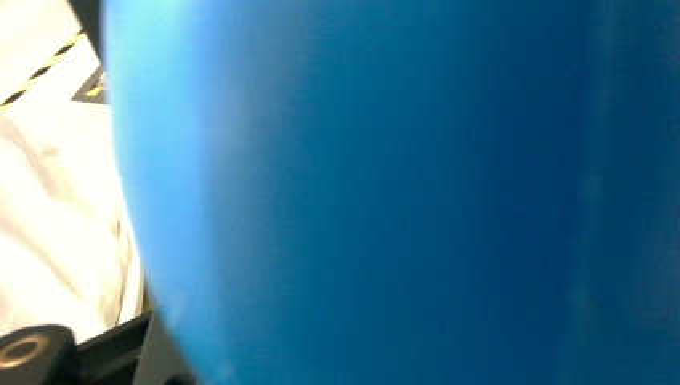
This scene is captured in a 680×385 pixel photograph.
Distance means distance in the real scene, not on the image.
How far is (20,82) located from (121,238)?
62.13 inches

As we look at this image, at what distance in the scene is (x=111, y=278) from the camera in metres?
0.345

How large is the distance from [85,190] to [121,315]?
5.43 inches

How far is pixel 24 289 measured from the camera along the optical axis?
11.22 inches

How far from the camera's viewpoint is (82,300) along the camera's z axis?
1.028 feet

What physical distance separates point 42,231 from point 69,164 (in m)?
0.092

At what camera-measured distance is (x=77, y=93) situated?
1.394m

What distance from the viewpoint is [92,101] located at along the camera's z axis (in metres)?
1.371

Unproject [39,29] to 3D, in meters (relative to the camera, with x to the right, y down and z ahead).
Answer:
(-1.349, -0.730, 1.559)

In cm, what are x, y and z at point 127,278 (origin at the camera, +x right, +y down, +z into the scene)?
(-22.8, 9.3, 37.3)

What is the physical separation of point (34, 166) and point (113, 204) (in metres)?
0.078

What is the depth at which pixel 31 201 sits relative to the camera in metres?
0.329

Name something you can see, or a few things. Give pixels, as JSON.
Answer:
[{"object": "blue wall", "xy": [385, 193]}]

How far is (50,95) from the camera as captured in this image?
1.366m

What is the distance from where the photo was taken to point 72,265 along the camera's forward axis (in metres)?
0.319

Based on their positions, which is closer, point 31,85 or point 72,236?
point 72,236
